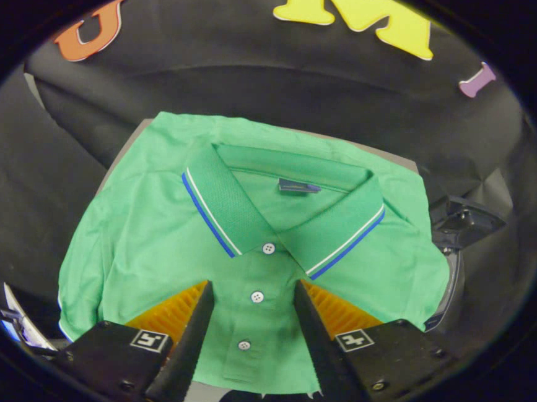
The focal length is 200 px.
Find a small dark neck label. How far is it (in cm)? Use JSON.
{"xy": [298, 187], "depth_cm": 14.7}
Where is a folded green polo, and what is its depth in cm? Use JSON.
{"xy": [152, 231], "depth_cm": 13.6}
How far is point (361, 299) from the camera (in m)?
0.12
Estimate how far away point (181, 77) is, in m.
0.38
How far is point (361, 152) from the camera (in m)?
0.17
